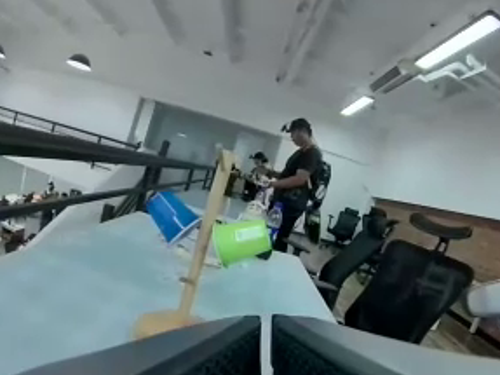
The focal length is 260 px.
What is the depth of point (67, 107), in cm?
522.5
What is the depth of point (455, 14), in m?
2.38
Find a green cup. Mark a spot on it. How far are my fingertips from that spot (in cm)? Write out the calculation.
Where the fingertips would meet: pixel (282, 305), depth ≈ 11.0 cm
Green cup: pixel (243, 239), depth ≈ 39.3 cm
Forward = object depth - fingertip depth = 39.3 - 11.0 = 28.3 cm
Right of the fingertips ≈ -4.1 cm
Down from the fingertips ≈ 3.1 cm
Total distance = sqrt(forward^2 + right^2 + down^2) = sqrt(28.3^2 + (-4.1)^2 + 3.1^2) = 28.8 cm
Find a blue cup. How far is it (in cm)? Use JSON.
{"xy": [173, 218], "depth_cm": 39.8}
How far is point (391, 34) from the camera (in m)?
3.28
